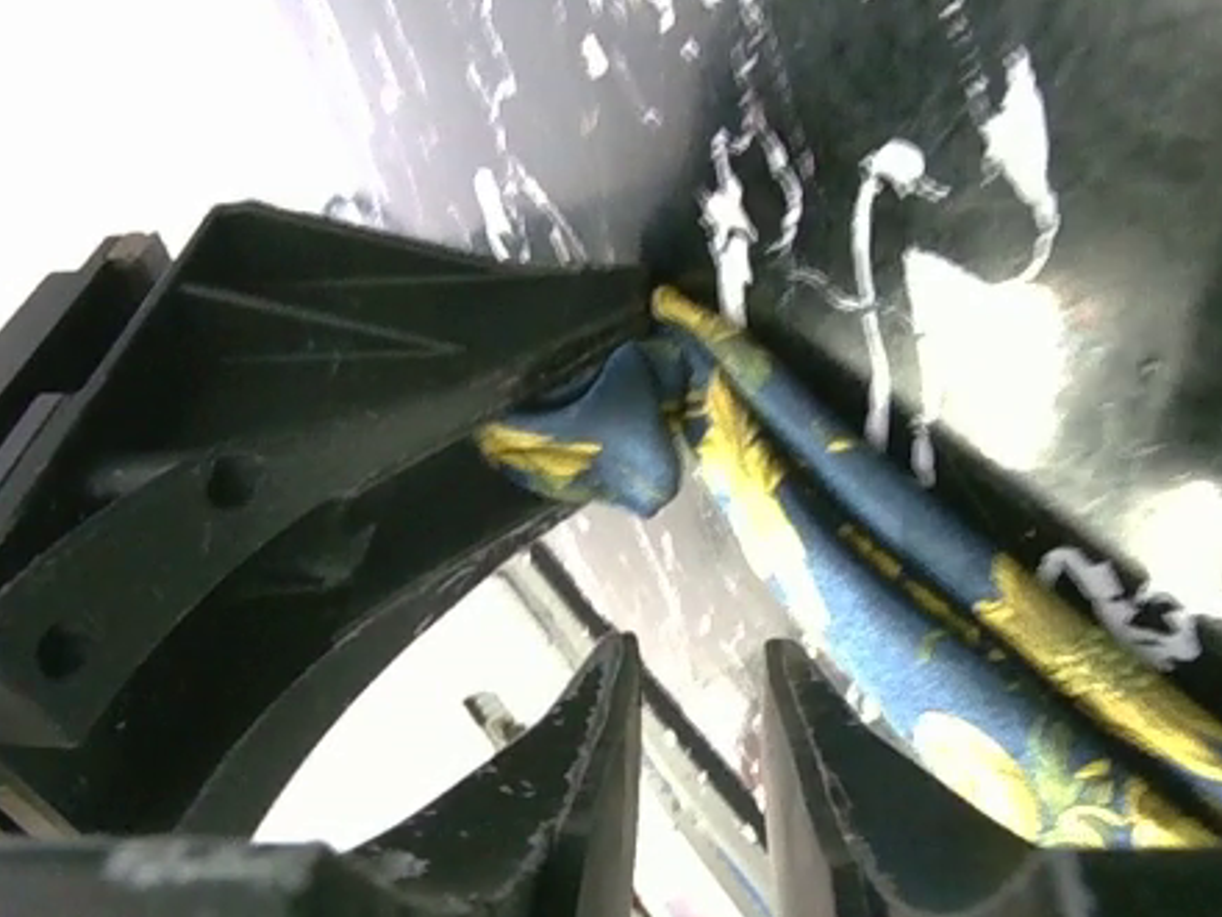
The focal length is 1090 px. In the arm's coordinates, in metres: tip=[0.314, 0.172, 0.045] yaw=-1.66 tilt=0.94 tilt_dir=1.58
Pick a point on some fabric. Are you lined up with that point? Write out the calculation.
Fabric: pixel (1009, 690)
Spot straight below the gripper: (883, 536)
Gap right in the image ≈ 0.028 m
Gap up in the image ≈ -0.001 m
Image right, in the arm's axes = (cos(yaw), sin(yaw)) = (cos(-1.66), sin(-1.66)) = (-0.089, -0.996)
Image up, in the arm's axes = (-sin(yaw), cos(yaw)) = (0.996, -0.089)
Move = gap right × image right + gap up × image up = 0.028 × (-0.089, -0.996) + (-0.001) × (0.996, -0.089) = (-0.003, -0.028) m
Goal = tip + move = (0.314, 0.172) + (-0.003, -0.028) = (0.311, 0.144) m
Length of the move = √((-0.003)² + (-0.028)²) = 0.028 m
Lined up (within 0.02 m)? 0.028 ≥ 0.02, so no
